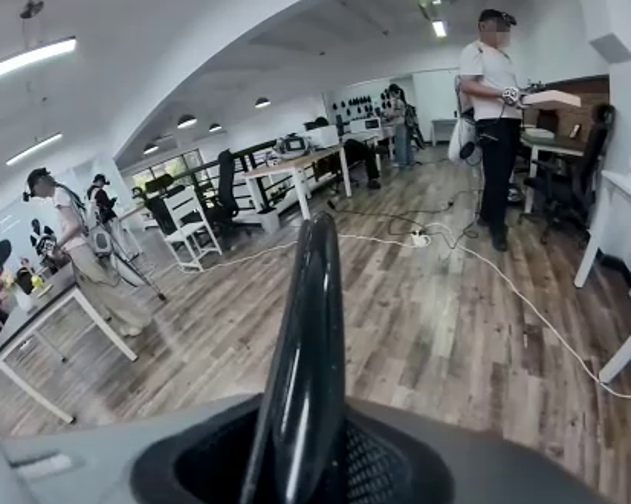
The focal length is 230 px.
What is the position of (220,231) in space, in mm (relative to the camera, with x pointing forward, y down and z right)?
(3084, -310, -1322)

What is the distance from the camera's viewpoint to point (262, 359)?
3.967 feet

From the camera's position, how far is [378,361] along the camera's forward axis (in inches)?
41.92

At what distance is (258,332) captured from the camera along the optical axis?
1.412 m

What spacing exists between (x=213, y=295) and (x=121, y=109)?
4.733 m

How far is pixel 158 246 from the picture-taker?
384.2 cm

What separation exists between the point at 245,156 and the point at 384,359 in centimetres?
289.2

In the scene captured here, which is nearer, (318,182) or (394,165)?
(318,182)

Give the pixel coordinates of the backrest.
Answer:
(599, 141)

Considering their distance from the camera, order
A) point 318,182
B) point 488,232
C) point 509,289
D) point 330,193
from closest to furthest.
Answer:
1. point 509,289
2. point 488,232
3. point 330,193
4. point 318,182

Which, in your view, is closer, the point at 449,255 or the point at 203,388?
the point at 203,388

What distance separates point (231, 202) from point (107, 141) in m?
4.978

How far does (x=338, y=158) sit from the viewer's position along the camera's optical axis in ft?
12.451

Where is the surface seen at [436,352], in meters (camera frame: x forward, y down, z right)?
(1.029, 0.489, 0.619)

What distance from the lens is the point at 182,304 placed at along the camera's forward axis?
190.0cm

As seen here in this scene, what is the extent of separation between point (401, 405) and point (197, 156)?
6.544m

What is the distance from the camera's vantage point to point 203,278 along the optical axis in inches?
87.88

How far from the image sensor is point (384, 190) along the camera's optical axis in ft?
11.248
